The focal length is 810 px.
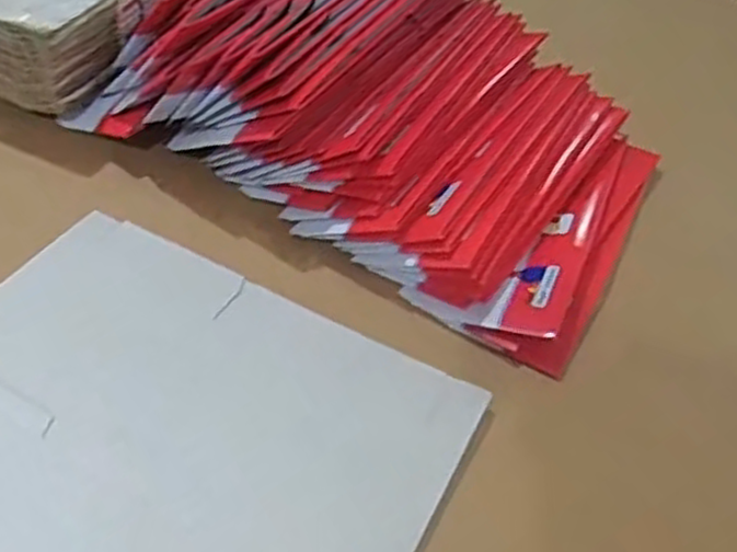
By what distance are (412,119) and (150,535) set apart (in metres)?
0.400

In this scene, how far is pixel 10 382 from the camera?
1.736ft

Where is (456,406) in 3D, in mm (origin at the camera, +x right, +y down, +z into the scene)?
(62, 93, 583)

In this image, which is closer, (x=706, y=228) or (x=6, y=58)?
(x=6, y=58)

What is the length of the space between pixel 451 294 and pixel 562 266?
106 millimetres

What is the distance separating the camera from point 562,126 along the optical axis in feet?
2.530

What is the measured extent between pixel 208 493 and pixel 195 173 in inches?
13.00

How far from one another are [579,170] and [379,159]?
0.226 m

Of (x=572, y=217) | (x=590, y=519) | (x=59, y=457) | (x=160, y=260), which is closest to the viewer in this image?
(x=59, y=457)

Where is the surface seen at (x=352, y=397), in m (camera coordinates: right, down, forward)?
(-0.012, 0.084, 0.563)

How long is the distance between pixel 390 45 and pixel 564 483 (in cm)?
40.6

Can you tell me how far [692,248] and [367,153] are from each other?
406 millimetres

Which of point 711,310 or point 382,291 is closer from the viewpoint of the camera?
point 382,291

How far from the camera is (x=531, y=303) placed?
25.66 inches

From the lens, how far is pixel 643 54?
1.280 metres

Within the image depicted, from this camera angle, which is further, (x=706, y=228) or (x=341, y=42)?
(x=706, y=228)

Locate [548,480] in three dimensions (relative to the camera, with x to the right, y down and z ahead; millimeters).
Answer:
(122, 140, 565)

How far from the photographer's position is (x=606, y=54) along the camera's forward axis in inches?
52.52

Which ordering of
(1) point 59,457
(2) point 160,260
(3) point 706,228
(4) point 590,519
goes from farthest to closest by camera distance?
(3) point 706,228
(2) point 160,260
(4) point 590,519
(1) point 59,457

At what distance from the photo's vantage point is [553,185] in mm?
743

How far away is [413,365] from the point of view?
602mm

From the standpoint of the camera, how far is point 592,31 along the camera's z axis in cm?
131.6

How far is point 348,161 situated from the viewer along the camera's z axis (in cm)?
64.3
